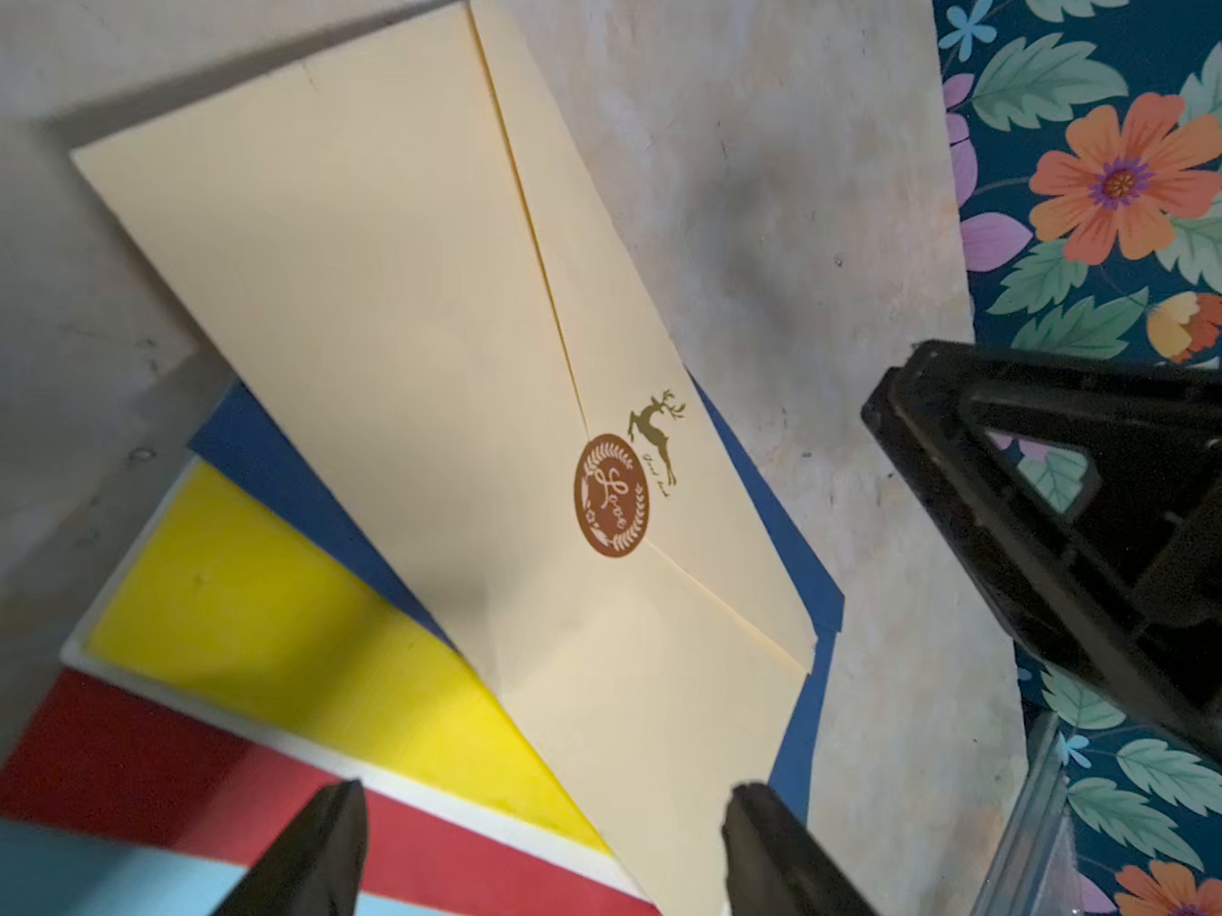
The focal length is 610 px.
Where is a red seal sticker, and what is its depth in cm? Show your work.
Pixel: (611, 492)
Edges: (607, 434), (615, 556)
Size in the image = √((615 - 607)² + (556 - 434)²) = 122 px
Real size ≈ 3.3 cm
Distance from the camera = focal length × real size / size in the image = 610 × 3.3 / 122 = 16.5 cm
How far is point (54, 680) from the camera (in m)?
0.099
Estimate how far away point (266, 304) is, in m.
0.119
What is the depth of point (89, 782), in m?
0.100
